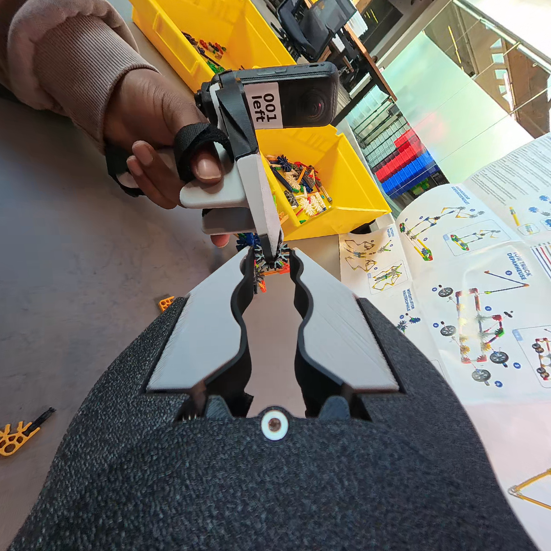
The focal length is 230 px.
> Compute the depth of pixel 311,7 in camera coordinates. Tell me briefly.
Pixel 311,7 sits about 2837 mm away.
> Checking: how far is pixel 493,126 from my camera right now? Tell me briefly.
3347 mm or so.
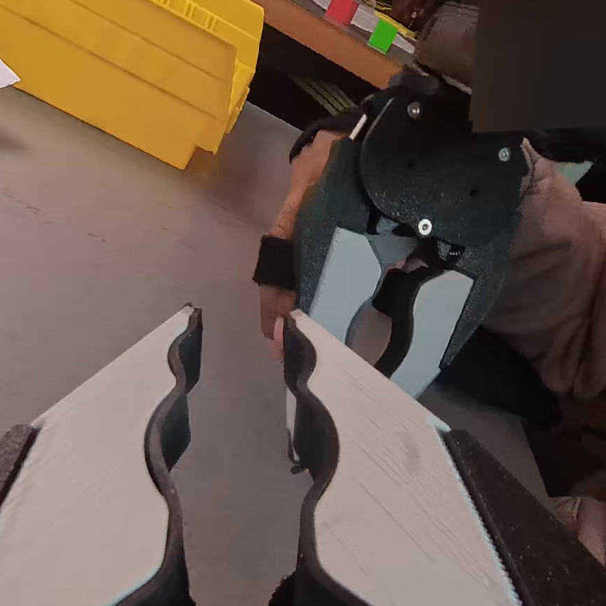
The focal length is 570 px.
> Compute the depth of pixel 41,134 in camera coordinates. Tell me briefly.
Pixel 41,134 sits about 401 mm away.
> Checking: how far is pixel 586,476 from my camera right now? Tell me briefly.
423 mm or so.
